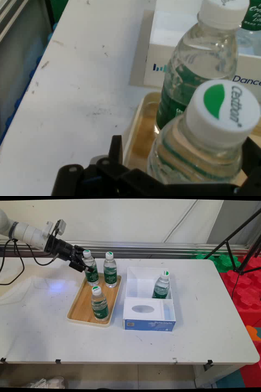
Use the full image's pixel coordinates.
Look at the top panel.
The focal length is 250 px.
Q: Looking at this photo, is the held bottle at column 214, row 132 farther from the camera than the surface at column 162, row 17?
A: No
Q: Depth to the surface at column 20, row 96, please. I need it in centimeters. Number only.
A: 81.4
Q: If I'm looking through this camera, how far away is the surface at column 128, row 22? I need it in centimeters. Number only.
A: 48.0
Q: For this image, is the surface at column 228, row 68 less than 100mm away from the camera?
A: No
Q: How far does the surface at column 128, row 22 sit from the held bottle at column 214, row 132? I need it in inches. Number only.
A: 15.7
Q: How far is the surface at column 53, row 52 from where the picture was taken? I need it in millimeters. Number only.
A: 421
